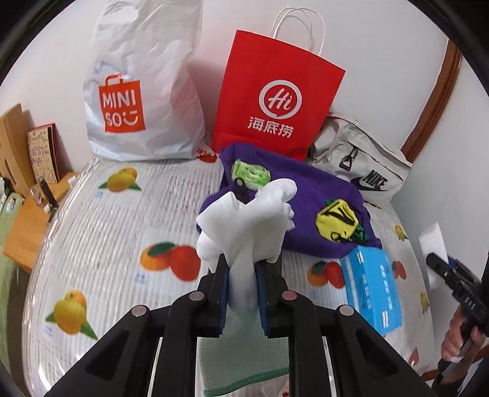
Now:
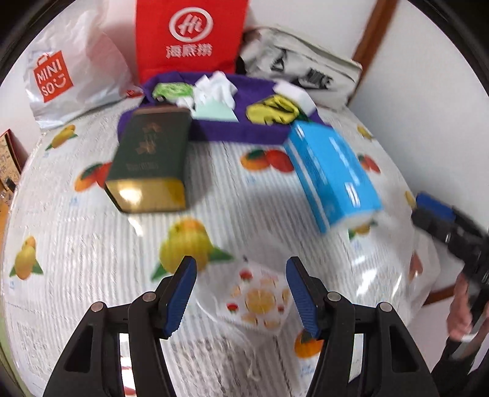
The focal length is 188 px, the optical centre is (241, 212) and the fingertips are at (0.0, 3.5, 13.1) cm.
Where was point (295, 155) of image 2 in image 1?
[348, 272]
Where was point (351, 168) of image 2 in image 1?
[389, 293]
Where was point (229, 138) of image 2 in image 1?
[301, 250]
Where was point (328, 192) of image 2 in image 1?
[369, 315]
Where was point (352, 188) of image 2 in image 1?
[386, 313]
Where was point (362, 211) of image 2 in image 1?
[387, 330]
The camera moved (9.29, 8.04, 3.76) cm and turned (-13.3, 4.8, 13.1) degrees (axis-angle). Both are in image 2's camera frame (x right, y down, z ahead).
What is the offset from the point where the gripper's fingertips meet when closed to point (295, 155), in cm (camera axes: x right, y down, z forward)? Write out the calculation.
In image 1: (348, 272)
Lens distortion: too large to triangulate
Depth by eye ≈ 26.0 cm
Right of the camera ≈ 7.9 cm
Down from the camera ≈ -8.3 cm
Offset = (right, down, depth) − fingertips = (7.9, -8.3, 26.0) − (0.0, 3.5, 13.1) = (7.9, -11.8, 12.9) cm
Between the fingers? no
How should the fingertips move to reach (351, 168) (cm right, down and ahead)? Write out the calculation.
In image 1: (389, 293)
Lens distortion: too large to triangulate
Depth by eye ≈ 21.1 cm
Right of the camera ≈ 14.3 cm
Down from the camera ≈ -5.8 cm
Offset = (right, down, depth) − fingertips = (14.3, -5.8, 21.1) − (0.0, 3.5, 13.1) = (14.3, -9.3, 8.0) cm
Between the fingers? no
